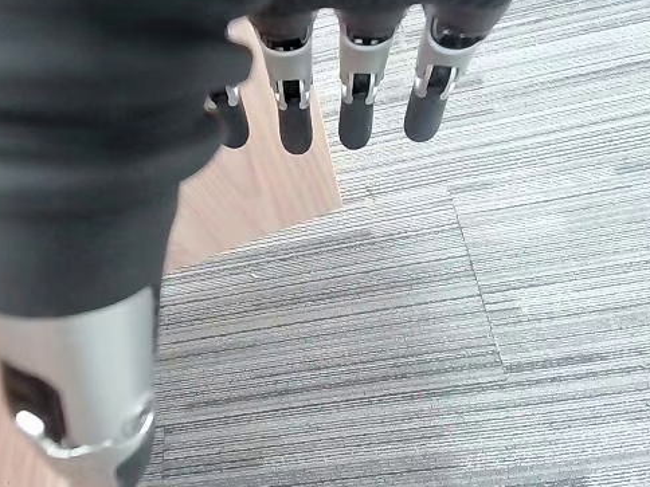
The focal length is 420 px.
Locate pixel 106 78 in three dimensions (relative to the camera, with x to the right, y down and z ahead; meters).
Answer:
(-0.025, -0.019, 0.047)

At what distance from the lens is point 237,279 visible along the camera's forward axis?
0.61 meters

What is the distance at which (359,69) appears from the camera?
0.509 feet

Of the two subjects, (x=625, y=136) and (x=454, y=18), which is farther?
(x=625, y=136)

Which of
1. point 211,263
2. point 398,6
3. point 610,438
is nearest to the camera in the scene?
point 398,6

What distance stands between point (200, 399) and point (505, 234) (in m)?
0.46

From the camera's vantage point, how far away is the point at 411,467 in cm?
48.1

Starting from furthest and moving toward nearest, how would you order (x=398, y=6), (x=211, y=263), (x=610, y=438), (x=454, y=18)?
1. (x=211, y=263)
2. (x=610, y=438)
3. (x=454, y=18)
4. (x=398, y=6)

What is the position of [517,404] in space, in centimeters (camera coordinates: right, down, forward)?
(21.5, 18.3, 50.6)

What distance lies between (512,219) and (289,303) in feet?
1.06

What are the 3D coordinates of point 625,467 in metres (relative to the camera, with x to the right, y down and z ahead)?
(0.307, 0.233, 0.473)

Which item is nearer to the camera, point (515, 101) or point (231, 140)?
point (231, 140)

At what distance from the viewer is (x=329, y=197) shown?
62.1cm

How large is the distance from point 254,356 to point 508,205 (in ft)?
1.33

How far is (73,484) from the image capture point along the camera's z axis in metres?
0.07

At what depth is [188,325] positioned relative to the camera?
585 mm

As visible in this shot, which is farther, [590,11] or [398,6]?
[590,11]

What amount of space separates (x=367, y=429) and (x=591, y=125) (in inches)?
21.36

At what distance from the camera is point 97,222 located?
53 mm

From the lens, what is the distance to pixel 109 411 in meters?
0.07

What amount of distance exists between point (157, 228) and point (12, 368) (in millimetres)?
31

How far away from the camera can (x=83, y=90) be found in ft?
0.15

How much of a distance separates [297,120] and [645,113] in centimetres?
70.3
